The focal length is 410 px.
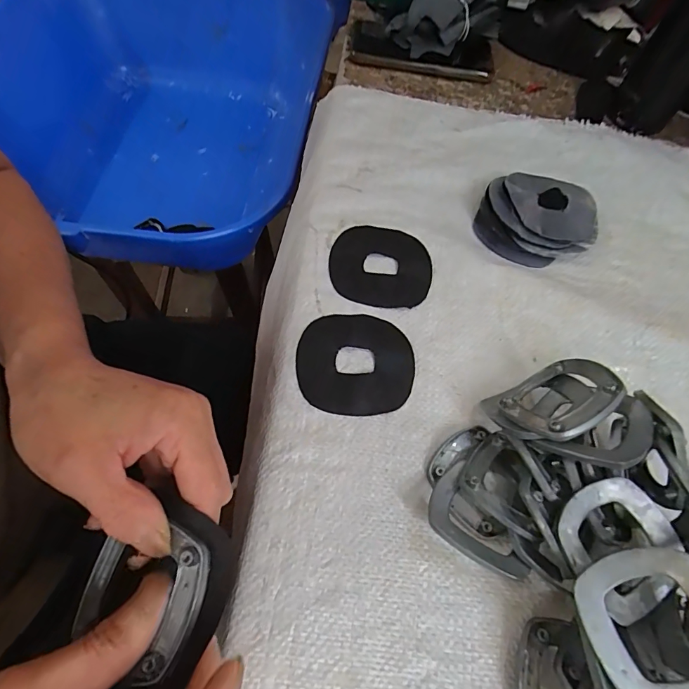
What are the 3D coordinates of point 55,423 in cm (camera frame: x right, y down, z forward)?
(-11.9, 3.3, 16.9)

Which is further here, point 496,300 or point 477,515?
point 496,300

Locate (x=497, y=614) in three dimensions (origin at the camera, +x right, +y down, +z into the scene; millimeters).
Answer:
(85, 150, 228)

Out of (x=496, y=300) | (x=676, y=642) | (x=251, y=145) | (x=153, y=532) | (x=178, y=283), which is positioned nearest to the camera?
(x=153, y=532)

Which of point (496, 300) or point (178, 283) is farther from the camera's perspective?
point (178, 283)

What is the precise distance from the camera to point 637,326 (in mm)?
321

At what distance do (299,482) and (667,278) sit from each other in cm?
35.8

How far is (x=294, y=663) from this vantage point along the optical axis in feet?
0.69

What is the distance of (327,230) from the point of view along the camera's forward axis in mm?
344

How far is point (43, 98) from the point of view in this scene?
731mm

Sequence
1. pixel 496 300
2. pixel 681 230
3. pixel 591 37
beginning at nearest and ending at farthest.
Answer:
pixel 496 300 → pixel 681 230 → pixel 591 37

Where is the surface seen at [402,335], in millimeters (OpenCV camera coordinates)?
(42, -6, 305)

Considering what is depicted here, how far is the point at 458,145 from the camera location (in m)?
0.42

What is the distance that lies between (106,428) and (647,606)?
0.27 meters

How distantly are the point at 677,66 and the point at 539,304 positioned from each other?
31.6 cm

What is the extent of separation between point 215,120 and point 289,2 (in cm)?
23.5

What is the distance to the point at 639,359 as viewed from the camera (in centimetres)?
31.1

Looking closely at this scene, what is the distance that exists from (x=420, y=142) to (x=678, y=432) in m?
0.33

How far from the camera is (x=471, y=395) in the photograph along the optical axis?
29.1 centimetres

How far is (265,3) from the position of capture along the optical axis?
0.75m

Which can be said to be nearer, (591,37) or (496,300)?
(496,300)

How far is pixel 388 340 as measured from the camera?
303 millimetres

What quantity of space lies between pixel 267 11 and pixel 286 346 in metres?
0.76
